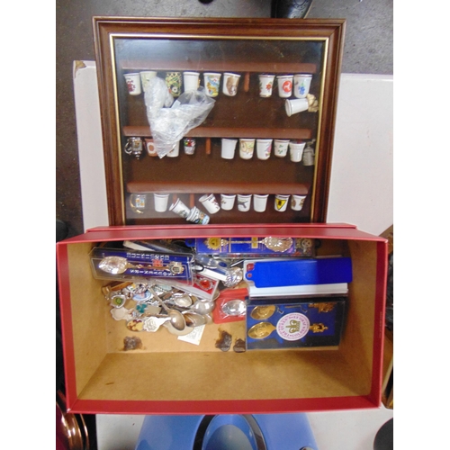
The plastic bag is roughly 9.2 centimeters across.
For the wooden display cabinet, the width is 30.9 centimeters.
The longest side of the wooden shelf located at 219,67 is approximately 25.2 centimeters.
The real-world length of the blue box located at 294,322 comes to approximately 11.6 centimeters.
